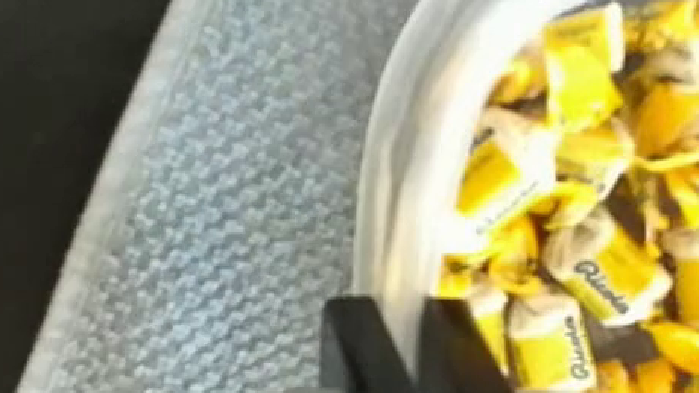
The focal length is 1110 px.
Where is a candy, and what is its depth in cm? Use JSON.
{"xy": [599, 260], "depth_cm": 20.4}
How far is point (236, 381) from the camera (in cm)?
23.3
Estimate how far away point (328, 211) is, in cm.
22.2
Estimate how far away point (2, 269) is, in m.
0.226
